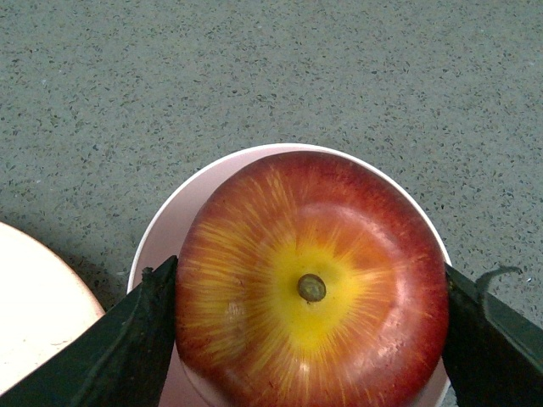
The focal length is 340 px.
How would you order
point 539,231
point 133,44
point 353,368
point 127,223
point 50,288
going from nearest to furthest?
point 353,368, point 50,288, point 127,223, point 539,231, point 133,44

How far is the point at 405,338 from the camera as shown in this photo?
0.07 metres

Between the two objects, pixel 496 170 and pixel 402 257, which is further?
pixel 496 170

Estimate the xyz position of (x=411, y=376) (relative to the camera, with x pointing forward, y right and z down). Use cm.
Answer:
(7.1, 3.0, 3.6)

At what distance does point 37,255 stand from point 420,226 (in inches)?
5.42

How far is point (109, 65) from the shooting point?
0.21 meters

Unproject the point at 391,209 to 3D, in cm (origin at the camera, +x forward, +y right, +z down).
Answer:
(8.1, 2.9, 0.0)

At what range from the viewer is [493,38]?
0.25 meters

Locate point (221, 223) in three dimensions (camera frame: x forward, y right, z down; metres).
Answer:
(0.080, -0.012, 0.003)

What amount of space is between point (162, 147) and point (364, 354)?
158 millimetres

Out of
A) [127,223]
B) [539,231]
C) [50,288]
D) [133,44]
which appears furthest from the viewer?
[133,44]

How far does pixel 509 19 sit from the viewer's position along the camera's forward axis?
0.26 m

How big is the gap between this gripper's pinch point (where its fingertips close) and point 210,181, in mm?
53

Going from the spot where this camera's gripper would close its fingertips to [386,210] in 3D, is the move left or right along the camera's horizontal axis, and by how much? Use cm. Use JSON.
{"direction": "right", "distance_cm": 1.7}

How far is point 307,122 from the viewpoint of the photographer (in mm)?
206

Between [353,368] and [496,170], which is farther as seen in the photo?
[496,170]

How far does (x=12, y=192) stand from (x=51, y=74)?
0.08 metres

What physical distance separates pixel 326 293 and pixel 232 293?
0.070 ft

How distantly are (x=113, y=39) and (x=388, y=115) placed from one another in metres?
0.19

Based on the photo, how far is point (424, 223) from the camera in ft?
0.28

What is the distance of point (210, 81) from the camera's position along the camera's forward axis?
213 millimetres

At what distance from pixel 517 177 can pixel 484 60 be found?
94 millimetres

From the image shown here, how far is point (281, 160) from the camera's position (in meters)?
0.09

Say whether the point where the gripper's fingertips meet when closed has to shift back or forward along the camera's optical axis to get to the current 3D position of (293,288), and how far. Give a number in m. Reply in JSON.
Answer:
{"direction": "back", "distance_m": 0.024}

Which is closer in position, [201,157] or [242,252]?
[242,252]

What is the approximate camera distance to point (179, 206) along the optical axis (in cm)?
12.5

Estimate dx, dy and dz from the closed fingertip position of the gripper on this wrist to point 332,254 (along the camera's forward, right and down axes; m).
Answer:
(-0.024, 0.004, -0.008)
